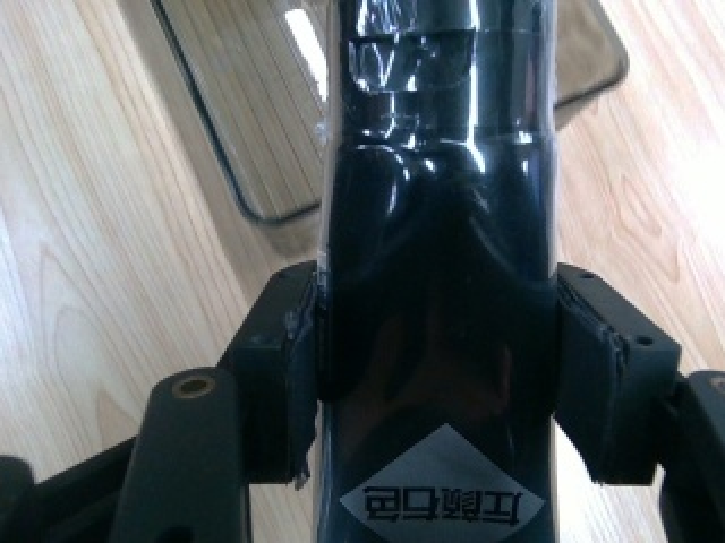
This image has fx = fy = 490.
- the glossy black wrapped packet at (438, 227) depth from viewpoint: 75 millimeters.
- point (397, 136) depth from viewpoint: 76 millimeters.
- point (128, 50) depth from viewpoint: 251 millimeters.
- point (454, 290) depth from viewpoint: 75 millimeters.
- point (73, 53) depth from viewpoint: 250 millimeters.
